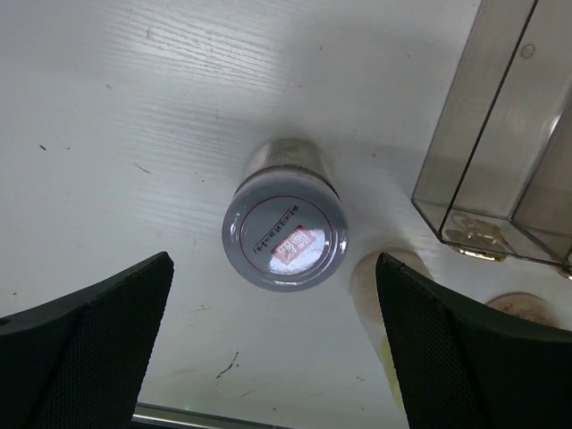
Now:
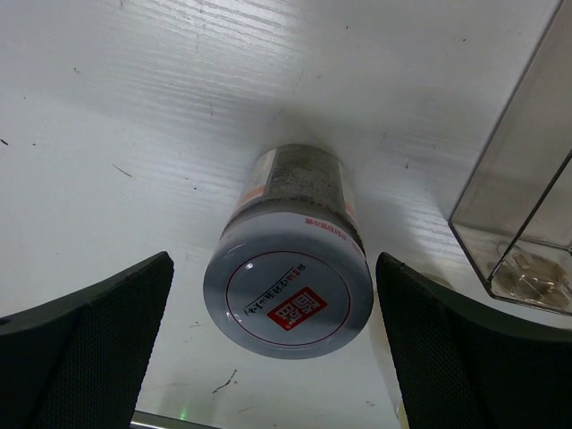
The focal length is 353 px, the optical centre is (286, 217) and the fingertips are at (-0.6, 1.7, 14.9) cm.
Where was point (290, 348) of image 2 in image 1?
[288, 280]
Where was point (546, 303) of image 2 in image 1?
[485, 247]
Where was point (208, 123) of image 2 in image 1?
[214, 125]
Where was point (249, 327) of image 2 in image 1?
[257, 263]
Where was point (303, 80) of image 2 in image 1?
[288, 89]
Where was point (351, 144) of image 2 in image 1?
[329, 137]
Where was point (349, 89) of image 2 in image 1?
[324, 95]
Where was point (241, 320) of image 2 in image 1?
[251, 257]
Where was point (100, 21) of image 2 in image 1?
[128, 48]
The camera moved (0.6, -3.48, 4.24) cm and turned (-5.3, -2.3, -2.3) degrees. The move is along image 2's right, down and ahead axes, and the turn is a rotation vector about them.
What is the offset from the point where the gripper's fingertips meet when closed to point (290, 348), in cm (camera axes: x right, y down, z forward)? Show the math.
In image 1: (288, 280)
Lens distortion: small
Corrected for the turn = (288, 280) rotated by (5.3, 2.3, 2.3) degrees = (300, 247)
Parallax in y = 247 - 348 = -101 px
Pixels from centre = 247 - 217 = 30 px
Depth = (focal length · move down - pixels from centre · move ahead) / parallax = (353 · (-3.48) - 30 · 4.24) / (-101) = (-1228.44 - 127.2) / (-101) = -1355.64 / (-101) = 13.4 cm
Right of the camera = (x - centre x) · depth / focal length = (290 - 286) · 13.4 / 353 = 0.2 cm
Down from the camera = (y - centre y) · depth / focal length = (348 - 217) · 13.4 / 353 = 5.0 cm
Offset = (right, down, depth) - fingertips = (0.2, 5.0, 13.4) - (-0.6, 1.7, 14.9) = (0.8, 3.3, -1.5) cm
Between the fingers? maybe
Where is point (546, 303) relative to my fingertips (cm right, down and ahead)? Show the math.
In image 1: (485, 247)
Lens distortion: small
Corrected for the turn = (485, 247) rotated by (5.3, 2.3, 2.3) degrees = (502, 223)
Parallax in y = 223 - 303 = -80 px
Pixels from centre = 223 - 217 = 6 px
Depth = (focal length · move down - pixels from centre · move ahead) / parallax = (353 · (-3.48) - 6 · 4.24) / (-80) = (-1228.44 - 25.44) / (-80) = -1253.88 / (-80) = 15.7 cm
Right of the camera ≈ 11.8 cm
Down from the camera ≈ 3.9 cm
Offset = (right, down, depth) - fingertips = (11.8, 3.9, 15.7) - (-0.6, 1.7, 14.9) = (12.4, 2.2, 0.8) cm
Between the fingers? no
